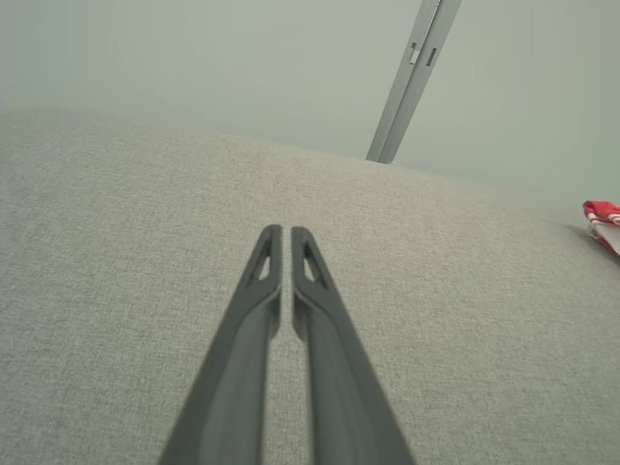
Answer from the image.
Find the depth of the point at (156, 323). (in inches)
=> 7.9 in.
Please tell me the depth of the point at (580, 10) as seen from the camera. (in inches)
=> 25.5 in.
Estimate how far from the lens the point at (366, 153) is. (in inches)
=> 31.0 in.
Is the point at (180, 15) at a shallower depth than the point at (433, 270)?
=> No.
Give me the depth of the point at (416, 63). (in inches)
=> 26.7 in.
